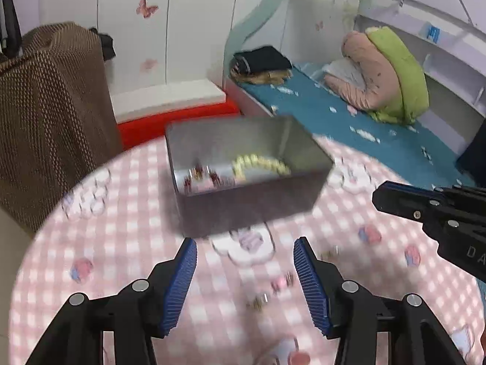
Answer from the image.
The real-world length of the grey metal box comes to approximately 16.8 centimetres.
